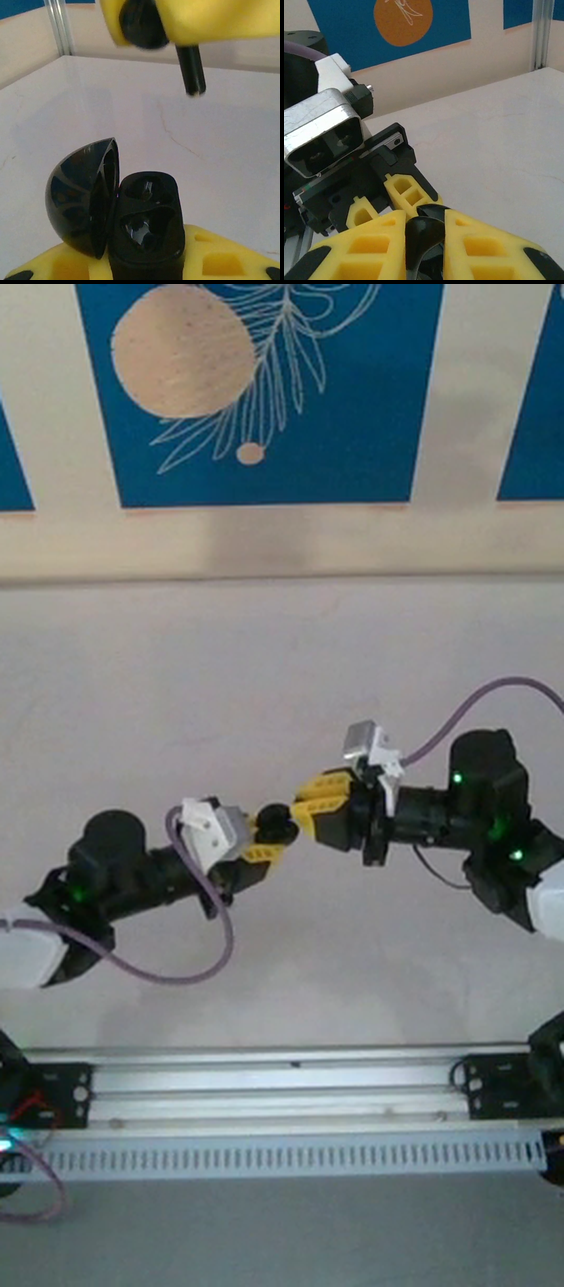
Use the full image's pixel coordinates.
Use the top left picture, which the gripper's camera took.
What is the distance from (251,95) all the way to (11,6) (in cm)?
58.6

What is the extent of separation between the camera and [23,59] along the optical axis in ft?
2.278

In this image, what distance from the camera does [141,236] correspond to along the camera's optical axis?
0.074m

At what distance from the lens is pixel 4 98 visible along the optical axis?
1.871 feet

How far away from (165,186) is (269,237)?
22.0 cm

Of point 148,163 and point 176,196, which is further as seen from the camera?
point 148,163

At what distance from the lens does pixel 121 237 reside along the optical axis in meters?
0.069

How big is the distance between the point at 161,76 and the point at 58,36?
0.381 m

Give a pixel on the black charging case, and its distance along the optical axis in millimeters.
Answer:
(146, 231), 76 millimeters

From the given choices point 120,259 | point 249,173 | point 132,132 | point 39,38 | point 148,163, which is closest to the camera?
point 120,259

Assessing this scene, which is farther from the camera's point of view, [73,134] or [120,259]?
[73,134]

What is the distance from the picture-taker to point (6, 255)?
267 millimetres

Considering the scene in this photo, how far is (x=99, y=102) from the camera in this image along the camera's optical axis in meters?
0.520

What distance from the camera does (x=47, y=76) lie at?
2.139 feet

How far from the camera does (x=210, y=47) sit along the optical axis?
0.644m

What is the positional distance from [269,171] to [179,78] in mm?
314

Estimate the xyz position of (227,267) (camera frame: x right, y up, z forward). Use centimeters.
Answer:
(2.3, -3.3, 6.8)

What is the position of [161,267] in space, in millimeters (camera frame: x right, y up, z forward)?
(5, -30, 61)
